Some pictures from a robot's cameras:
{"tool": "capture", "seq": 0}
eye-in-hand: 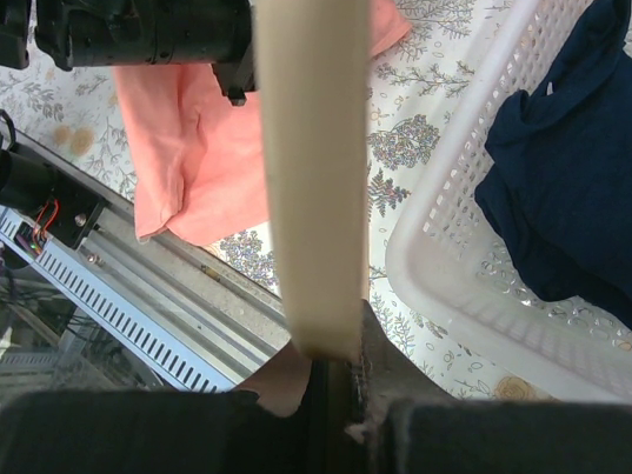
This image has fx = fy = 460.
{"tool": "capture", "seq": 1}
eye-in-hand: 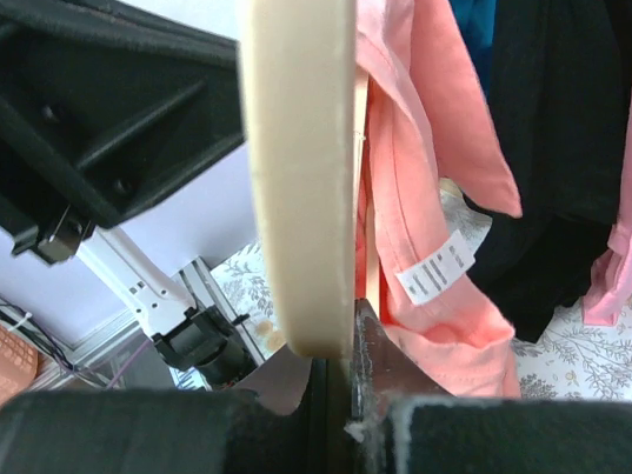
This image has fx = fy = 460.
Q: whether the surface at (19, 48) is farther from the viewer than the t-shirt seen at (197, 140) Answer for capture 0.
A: no
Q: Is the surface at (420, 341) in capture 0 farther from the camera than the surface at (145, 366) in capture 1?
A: no
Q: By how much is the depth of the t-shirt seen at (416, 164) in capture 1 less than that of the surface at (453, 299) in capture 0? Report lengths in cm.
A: 11.2 centimetres
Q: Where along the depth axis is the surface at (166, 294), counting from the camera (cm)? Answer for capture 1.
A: 53.7 centimetres
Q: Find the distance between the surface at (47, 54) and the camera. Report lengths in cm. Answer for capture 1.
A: 13.9 centimetres
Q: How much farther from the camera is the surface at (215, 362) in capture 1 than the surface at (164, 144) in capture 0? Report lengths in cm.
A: 17.0 centimetres
